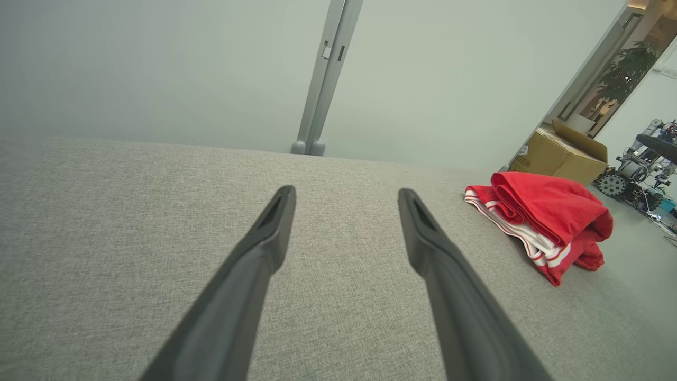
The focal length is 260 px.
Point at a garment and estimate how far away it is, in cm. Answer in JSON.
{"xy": [543, 209], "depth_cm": 35.9}
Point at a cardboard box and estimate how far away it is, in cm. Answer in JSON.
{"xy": [560, 152], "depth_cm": 95.3}
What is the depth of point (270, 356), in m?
0.162
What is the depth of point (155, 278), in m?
0.175
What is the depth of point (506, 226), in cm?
37.5
